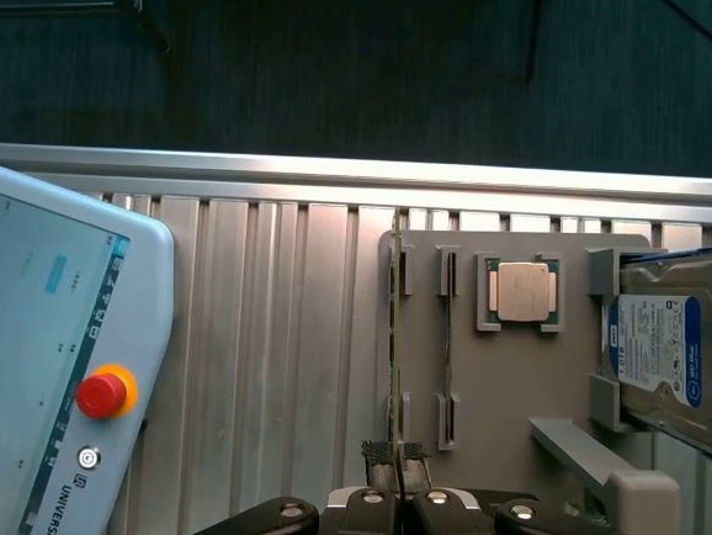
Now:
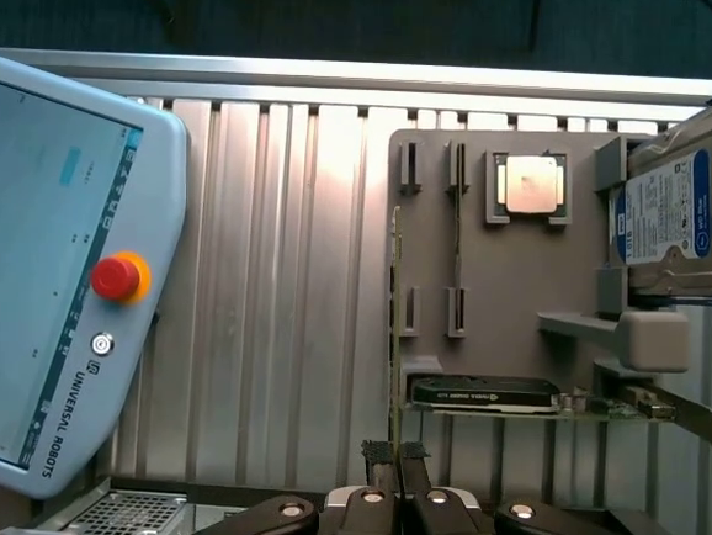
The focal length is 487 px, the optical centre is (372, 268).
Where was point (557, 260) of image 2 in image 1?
[549, 365]
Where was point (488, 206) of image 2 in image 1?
[479, 312]
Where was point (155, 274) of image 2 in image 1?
[143, 386]
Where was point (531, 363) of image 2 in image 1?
[522, 473]
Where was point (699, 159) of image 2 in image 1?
[690, 305]
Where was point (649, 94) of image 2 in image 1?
[644, 192]
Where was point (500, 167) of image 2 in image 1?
[492, 273]
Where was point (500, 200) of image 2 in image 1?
[492, 307]
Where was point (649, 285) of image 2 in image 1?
[641, 411]
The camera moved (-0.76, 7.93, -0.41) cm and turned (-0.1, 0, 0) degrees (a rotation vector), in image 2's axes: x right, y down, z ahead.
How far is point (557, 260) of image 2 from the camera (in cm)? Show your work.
Same point in image 1: (549, 365)
Lens distortion: small
With the camera's turn undone = (549, 365) rotated by (0.1, 0, 0) degrees = (549, 364)
Parallax in y = 364 - 260 = 104 px
Pixels from centre = 364 - 268 = 96 px
Depth = (focal length * move down - pixels from centre * move ahead) / parallax = (487 * 7.93 - 96 * (-0.41)) / 104 = (3861.91 - (-39.36)) / 104 = 3901.27 / 104 = 37.5 cm
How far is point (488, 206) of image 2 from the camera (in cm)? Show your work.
Same point in image 1: (479, 312)
Lens distortion: small
With the camera's turn undone = (479, 312) rotated by (0.1, 0, 0) degrees = (479, 311)
Parallax in y = 311 - 206 = 105 px
Pixels from centre = 311 - 268 = 43 px
Depth = (focal length * move down - pixels from centre * move ahead) / parallax = (487 * 7.93 - 43 * (-0.41)) / 105 = (3861.91 - (-17.63)) / 105 = 3879.54 / 105 = 36.9 cm
